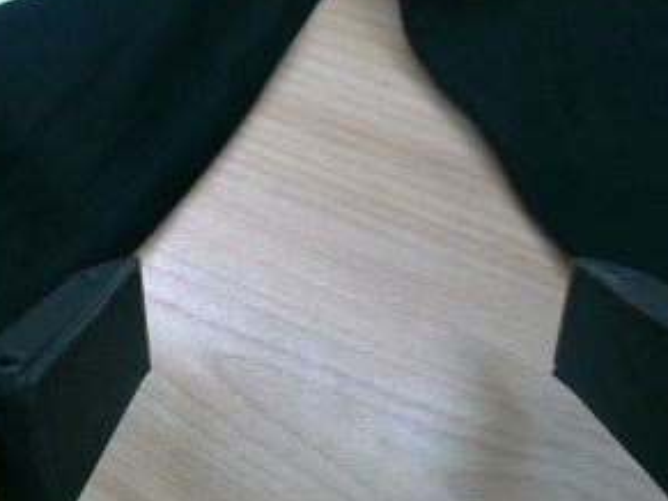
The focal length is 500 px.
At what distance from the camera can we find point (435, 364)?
0.122 m

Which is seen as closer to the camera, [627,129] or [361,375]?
[361,375]

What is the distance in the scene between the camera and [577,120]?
15.7 cm

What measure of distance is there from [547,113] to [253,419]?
12.5cm

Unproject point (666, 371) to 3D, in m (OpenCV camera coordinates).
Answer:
(0.046, 0.017, 0.071)

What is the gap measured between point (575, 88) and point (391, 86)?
5.8 centimetres

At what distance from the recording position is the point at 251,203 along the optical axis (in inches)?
5.53

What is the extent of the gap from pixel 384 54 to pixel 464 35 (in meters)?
0.027

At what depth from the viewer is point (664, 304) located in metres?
0.076

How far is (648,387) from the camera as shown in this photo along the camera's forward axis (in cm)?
7.5

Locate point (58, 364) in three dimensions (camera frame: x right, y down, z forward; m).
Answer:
(-0.036, 0.015, 0.062)

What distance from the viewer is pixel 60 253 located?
12.6 centimetres

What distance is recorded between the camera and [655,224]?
14.0cm

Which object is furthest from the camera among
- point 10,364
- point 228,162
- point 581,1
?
point 581,1

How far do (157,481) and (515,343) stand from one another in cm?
8.9

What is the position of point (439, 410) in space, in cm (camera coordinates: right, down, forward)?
(2.4, 3.7, 11.6)

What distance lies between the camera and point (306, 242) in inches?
5.33

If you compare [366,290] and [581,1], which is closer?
[366,290]

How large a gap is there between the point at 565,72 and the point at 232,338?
0.135m

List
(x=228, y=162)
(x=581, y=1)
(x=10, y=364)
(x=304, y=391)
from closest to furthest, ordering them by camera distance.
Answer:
(x=10, y=364) → (x=304, y=391) → (x=228, y=162) → (x=581, y=1)

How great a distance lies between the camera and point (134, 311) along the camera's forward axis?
3.43 inches

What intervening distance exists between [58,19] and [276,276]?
0.123 m

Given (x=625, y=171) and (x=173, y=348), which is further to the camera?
(x=625, y=171)
